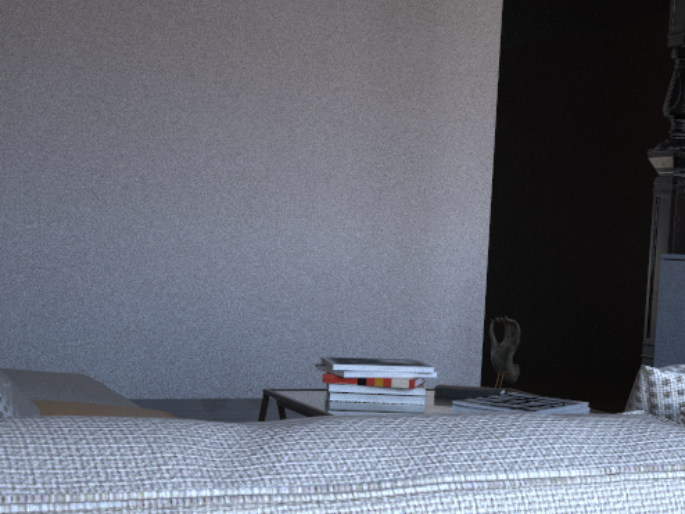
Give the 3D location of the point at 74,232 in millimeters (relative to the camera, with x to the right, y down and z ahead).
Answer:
(-1242, -109, 5961)

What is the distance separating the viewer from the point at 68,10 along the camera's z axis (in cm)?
593

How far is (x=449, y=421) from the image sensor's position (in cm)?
104

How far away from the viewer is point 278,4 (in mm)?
6293

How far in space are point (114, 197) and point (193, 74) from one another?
71 cm

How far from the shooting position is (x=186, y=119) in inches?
242

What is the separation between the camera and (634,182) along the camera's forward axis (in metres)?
8.07

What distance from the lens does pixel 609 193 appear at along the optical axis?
8.34 meters

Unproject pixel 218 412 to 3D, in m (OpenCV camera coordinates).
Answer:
(-0.57, 0.72, 5.74)

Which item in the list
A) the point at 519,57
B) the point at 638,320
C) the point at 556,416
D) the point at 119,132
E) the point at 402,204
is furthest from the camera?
the point at 519,57

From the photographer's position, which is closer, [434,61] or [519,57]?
[434,61]

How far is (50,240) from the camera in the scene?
5.92 meters

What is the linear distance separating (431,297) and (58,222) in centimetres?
196

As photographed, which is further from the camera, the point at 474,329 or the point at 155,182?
the point at 474,329

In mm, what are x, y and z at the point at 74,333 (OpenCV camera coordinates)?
(-1255, 366, 5972)

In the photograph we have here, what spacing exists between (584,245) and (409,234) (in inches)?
94.7

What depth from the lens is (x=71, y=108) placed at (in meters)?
5.94

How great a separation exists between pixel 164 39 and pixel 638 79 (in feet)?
11.3

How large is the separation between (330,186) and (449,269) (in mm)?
814

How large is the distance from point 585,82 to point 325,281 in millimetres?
3206

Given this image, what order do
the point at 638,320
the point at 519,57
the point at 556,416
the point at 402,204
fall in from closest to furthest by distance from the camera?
the point at 556,416, the point at 402,204, the point at 638,320, the point at 519,57

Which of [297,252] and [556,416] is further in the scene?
[297,252]

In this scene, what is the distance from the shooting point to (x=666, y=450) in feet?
3.36
